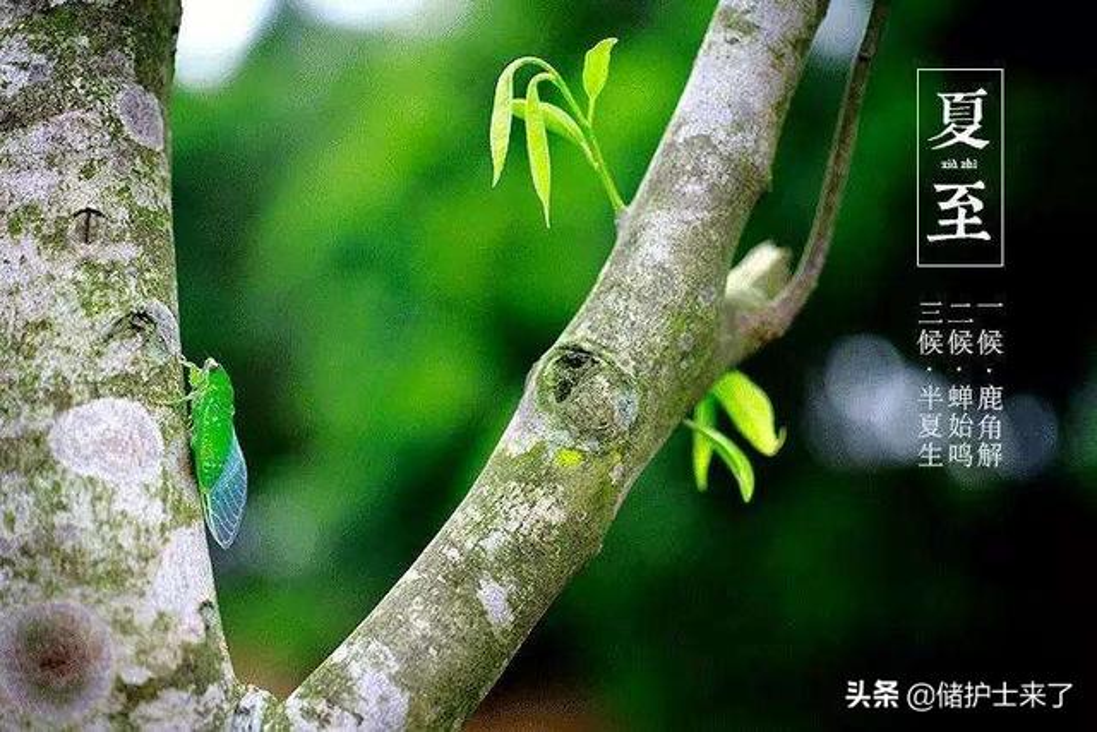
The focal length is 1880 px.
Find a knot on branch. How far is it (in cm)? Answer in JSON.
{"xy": [587, 395], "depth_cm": 36.7}
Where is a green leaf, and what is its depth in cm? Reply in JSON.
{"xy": [539, 144], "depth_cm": 41.3}
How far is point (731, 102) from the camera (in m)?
0.407
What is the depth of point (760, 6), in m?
0.416
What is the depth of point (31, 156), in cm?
36.1
